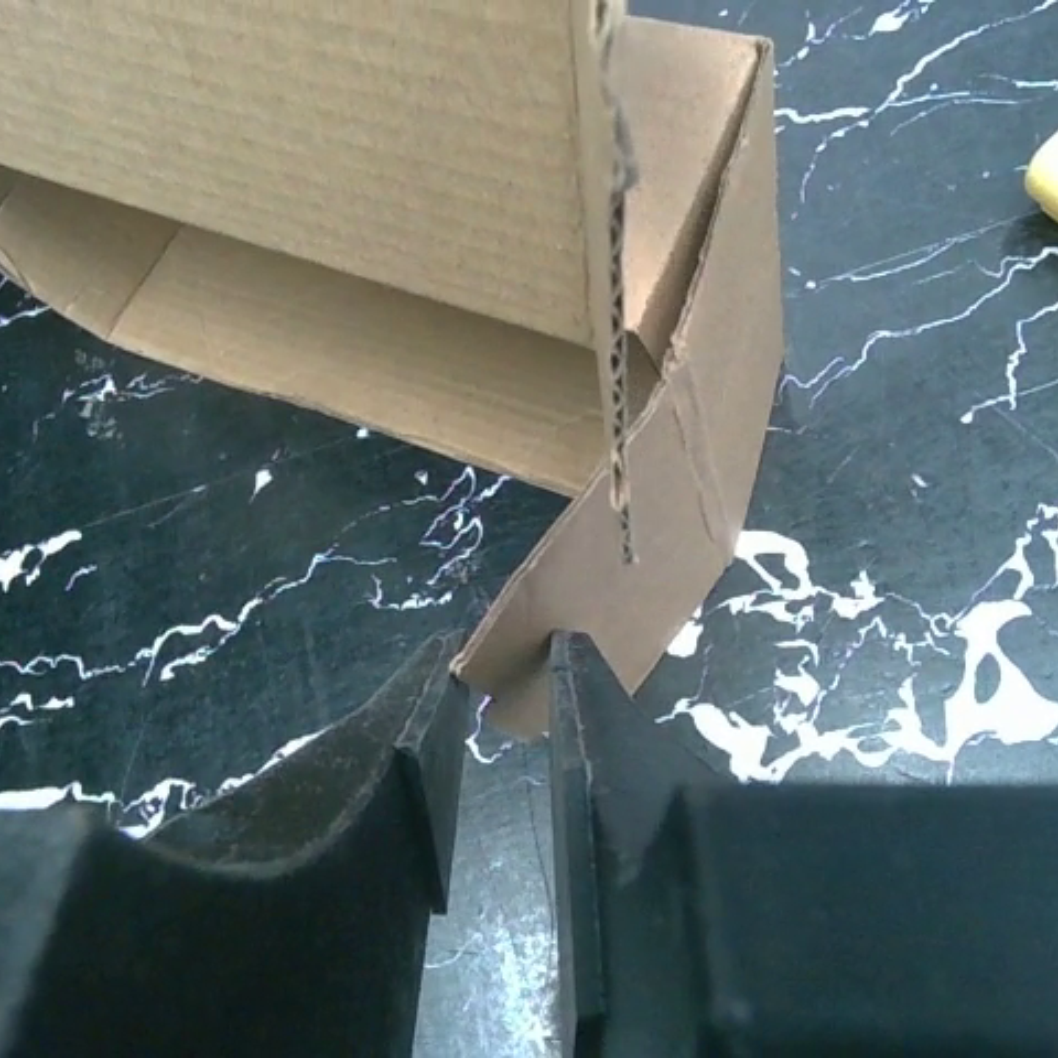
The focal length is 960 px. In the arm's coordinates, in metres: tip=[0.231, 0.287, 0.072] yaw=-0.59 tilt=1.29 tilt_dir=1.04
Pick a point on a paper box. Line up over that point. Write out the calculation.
Paper box: pixel (184, 164)
Where the gripper would land: (502, 651)
Gap right in the picture ≈ -0.039 m
Gap up in the picture ≈ 0.067 m
Picture right, in the arm's axes = (cos(yaw), sin(yaw)) = (cos(-0.59), sin(-0.59)) = (0.831, -0.556)
Picture up, in the arm's axes = (-sin(yaw), cos(yaw)) = (0.556, 0.831)
Move = gap right × picture right + gap up × picture up = -0.039 × (0.831, -0.556) + 0.067 × (0.556, 0.831) = (0.005, 0.077) m
Goal = tip + move = (0.231, 0.287) + (0.005, 0.077) = (0.236, 0.364) m
Distance to move = √(0.005² + 0.077²) = 0.077 m
Lined up already (within 0.02 m)? 0.077 ≥ 0.02, so no
